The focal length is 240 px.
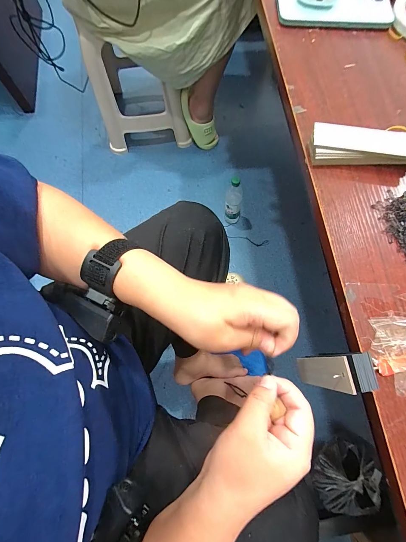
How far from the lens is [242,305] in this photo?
0.644 ft

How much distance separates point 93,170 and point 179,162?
40.7 cm

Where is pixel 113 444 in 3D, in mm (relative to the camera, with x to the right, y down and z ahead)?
(-90, 180, 231)

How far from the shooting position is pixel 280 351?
0.643ft

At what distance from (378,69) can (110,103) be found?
1106 mm

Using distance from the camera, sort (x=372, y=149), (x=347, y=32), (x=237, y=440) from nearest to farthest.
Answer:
(x=237, y=440) → (x=372, y=149) → (x=347, y=32)

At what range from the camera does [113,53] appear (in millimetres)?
1259

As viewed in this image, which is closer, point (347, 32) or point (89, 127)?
point (347, 32)

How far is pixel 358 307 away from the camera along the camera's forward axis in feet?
0.726

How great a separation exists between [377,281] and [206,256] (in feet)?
0.789

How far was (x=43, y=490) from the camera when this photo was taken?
0.476 feet

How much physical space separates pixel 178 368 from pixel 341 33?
692 millimetres

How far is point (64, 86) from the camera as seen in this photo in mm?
1179

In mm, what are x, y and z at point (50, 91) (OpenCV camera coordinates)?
(-659, -764, 1233)

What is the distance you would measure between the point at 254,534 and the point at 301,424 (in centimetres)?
14.9

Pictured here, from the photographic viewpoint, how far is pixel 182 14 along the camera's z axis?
0.800 m

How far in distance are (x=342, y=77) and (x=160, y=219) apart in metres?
0.317

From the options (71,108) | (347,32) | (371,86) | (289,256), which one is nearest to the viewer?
(371,86)

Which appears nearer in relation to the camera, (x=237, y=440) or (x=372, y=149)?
(x=237, y=440)

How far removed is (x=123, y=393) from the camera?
0.915 ft

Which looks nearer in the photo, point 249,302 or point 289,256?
point 249,302

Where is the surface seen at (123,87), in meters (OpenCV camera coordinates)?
(-0.402, -0.930, 1.445)

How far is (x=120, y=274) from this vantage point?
9.28 inches
